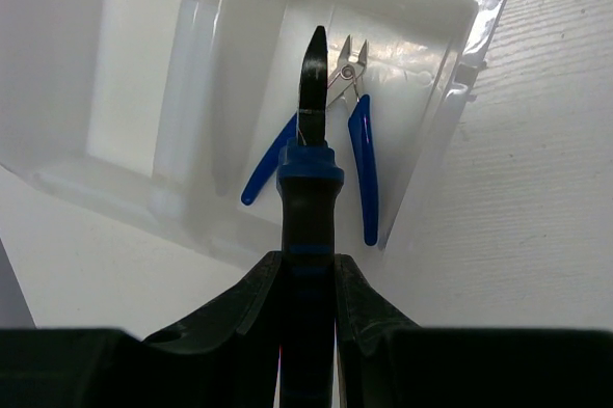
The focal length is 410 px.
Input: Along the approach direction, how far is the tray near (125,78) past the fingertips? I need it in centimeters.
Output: Looks like 16.3 cm.
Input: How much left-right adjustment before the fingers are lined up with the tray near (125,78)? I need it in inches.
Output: Maybe 5.1 in left.
